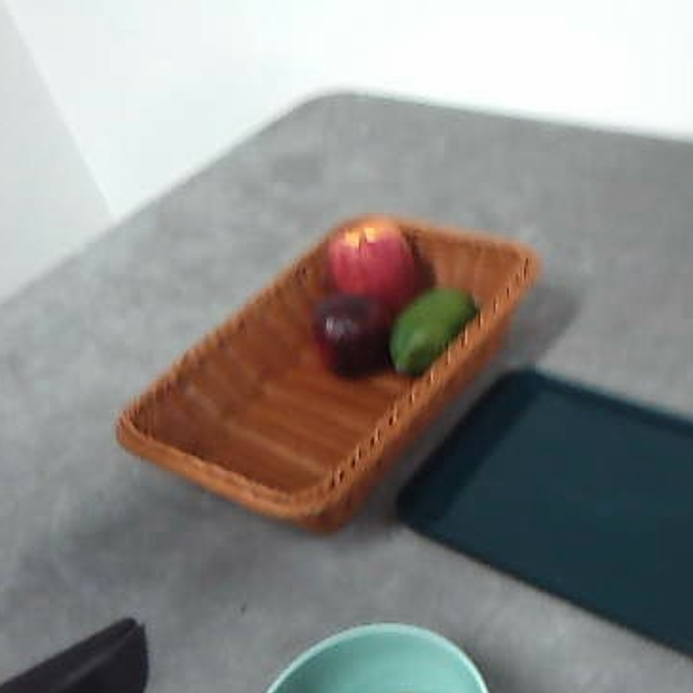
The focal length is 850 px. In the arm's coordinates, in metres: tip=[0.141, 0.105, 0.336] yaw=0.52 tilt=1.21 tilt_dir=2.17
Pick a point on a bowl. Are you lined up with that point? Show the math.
Bowl: pixel (361, 667)
Spot straight below the gripper: below the image
Error right in the image ≈ -0.109 m
Error up in the image ≈ 0.181 m
Image right, in the arm's axes = (cos(yaw), sin(yaw)) = (cos(0.52), sin(0.52)) = (0.868, 0.497)
Image up, in the arm's axes = (-sin(yaw), cos(yaw)) = (-0.497, 0.868)
Move = error right × image right + error up × image up = -0.109 × (0.868, 0.497) + 0.181 × (-0.497, 0.868) = (-0.185, 0.103) m
Target = tip + move = (0.141, 0.105) + (-0.185, 0.103) = (-0.044, 0.208) m
Distance to move = √((-0.185)² + 0.103²) = 0.212 m
Lined up (within 0.02 m)? 0.212 ≥ 0.02, so no
